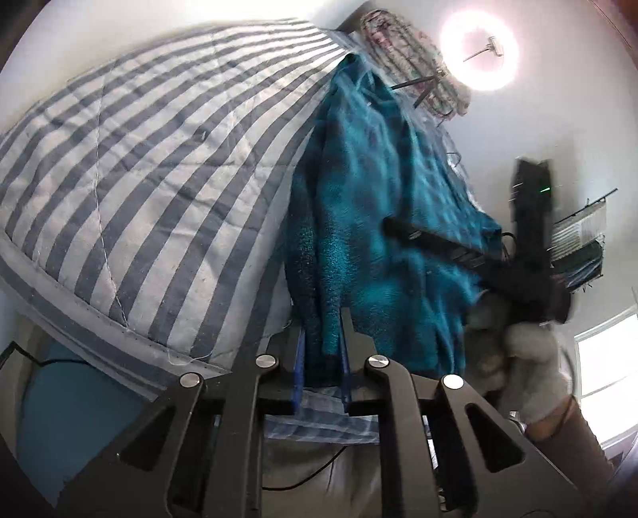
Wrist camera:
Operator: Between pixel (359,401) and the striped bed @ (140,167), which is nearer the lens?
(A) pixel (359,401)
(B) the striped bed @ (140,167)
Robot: A
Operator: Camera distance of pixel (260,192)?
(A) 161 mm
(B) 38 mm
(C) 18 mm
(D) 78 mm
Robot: A
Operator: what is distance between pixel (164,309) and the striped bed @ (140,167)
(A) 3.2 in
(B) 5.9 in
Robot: A
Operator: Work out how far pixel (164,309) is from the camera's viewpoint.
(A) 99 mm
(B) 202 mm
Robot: A
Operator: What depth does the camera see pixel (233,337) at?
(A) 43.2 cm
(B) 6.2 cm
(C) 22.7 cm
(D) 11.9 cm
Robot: D
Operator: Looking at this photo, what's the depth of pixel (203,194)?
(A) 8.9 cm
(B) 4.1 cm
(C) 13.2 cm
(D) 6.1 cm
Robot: C
